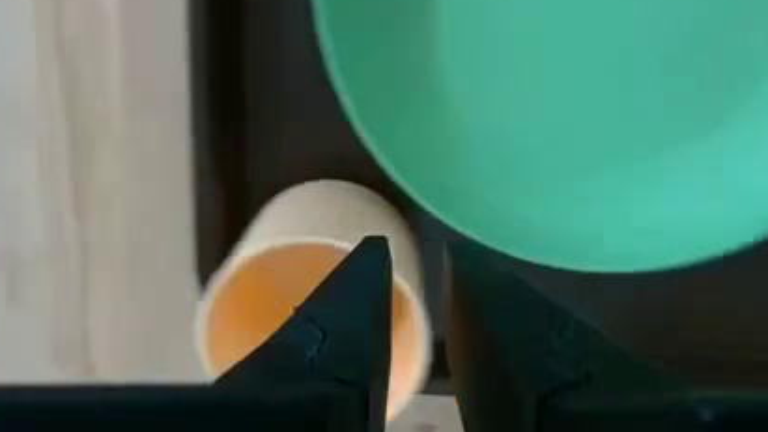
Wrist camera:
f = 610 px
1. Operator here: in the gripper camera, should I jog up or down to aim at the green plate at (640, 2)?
Up, in the image.
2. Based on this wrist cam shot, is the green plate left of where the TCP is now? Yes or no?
No
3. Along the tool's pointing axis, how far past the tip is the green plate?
Around 17.9 centimeters forward.
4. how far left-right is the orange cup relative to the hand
Roughly 3.3 centimeters left for the orange cup.
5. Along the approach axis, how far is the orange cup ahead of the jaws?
11.3 centimeters.
